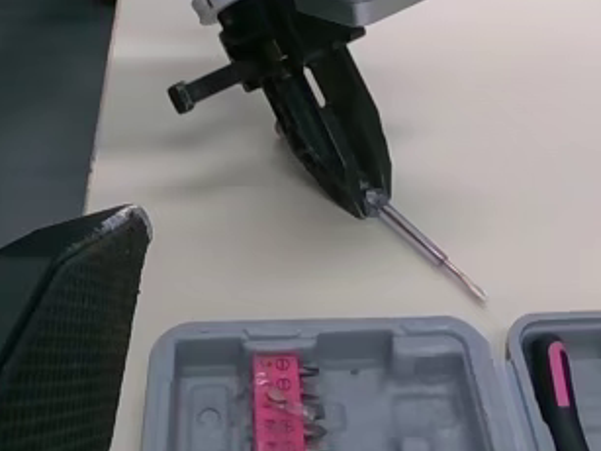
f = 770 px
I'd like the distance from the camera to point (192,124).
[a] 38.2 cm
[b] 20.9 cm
a
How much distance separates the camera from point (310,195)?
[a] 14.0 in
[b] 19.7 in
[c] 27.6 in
a
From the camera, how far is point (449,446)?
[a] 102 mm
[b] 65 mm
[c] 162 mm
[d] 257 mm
d
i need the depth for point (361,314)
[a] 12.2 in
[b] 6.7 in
a
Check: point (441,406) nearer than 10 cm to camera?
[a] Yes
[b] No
b
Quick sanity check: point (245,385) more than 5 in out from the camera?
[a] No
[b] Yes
b
